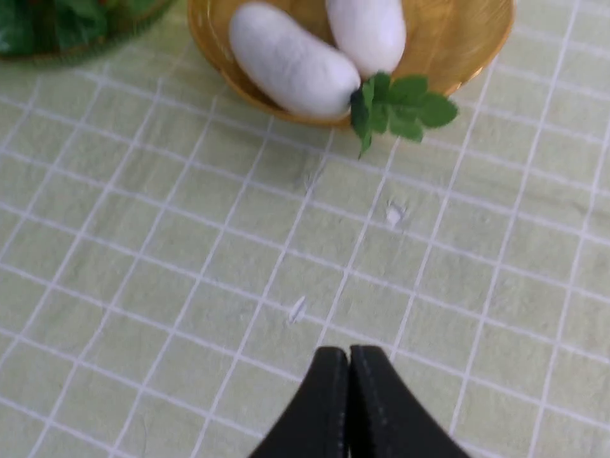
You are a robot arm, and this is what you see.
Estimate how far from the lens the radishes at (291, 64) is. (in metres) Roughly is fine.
0.41

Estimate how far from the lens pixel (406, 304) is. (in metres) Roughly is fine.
0.39

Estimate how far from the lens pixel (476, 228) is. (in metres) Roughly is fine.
0.41

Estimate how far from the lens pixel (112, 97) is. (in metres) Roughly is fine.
0.48

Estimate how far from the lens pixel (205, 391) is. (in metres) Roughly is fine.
0.38

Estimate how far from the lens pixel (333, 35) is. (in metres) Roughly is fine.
0.45

